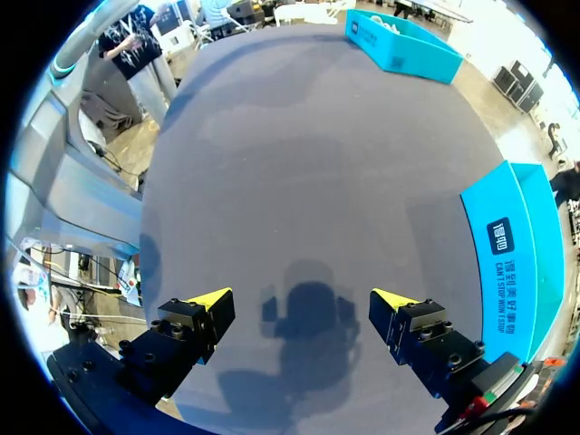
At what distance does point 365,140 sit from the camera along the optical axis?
0.314 m

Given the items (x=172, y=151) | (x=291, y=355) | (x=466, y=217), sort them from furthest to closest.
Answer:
(x=172, y=151), (x=466, y=217), (x=291, y=355)

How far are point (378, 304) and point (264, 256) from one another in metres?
0.197

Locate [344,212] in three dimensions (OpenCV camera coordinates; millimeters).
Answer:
(63, -16, 279)

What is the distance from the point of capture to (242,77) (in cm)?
39.3

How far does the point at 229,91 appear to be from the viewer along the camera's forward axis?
14.78 inches

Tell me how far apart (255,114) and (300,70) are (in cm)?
20.9

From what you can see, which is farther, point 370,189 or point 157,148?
point 157,148

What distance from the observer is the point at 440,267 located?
24.8 cm

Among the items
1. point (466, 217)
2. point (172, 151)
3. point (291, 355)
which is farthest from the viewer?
point (172, 151)

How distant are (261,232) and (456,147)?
460mm

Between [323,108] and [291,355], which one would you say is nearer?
[291,355]

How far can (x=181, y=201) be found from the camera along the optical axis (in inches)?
11.68

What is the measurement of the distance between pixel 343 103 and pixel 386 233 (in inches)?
11.15

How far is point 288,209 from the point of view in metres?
0.284

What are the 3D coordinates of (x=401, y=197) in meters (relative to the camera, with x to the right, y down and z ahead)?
(0.161, -0.043, 0.282)

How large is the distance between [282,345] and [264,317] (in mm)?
50

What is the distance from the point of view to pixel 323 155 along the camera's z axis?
1.008ft

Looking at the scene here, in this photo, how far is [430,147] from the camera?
12.18 inches

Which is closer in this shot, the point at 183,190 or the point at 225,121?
the point at 183,190

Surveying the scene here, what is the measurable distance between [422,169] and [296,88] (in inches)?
12.83

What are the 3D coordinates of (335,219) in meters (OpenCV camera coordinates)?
(0.048, -0.005, 0.277)

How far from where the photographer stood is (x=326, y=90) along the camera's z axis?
1.174ft
